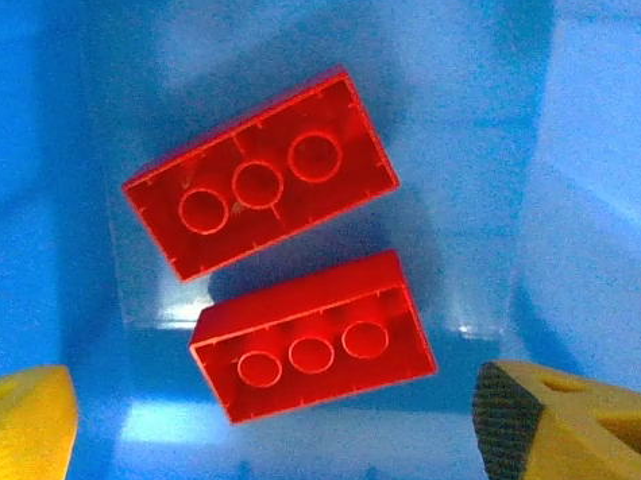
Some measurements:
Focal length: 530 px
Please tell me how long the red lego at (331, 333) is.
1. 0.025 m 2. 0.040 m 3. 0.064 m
3.
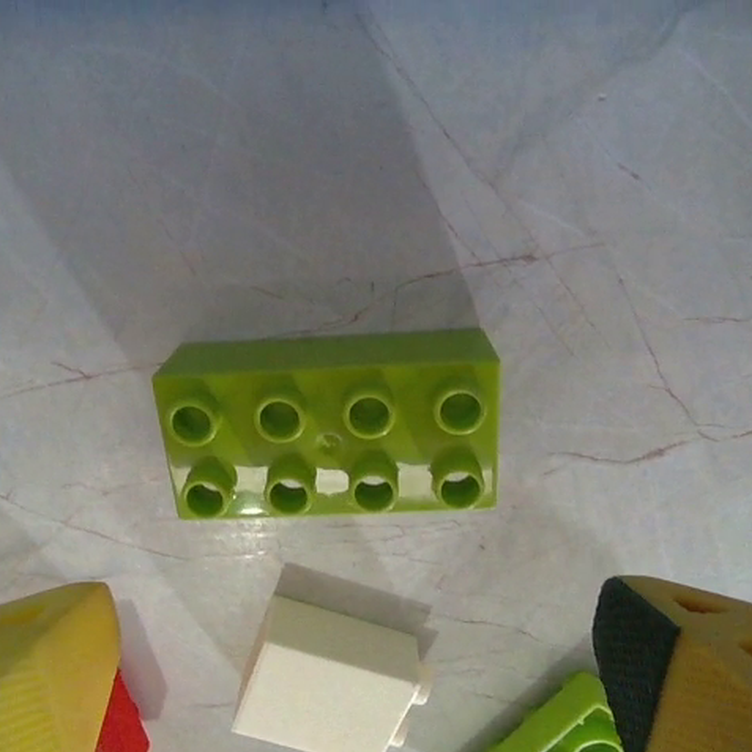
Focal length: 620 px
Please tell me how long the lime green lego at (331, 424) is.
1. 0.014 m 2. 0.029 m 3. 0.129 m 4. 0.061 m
4.
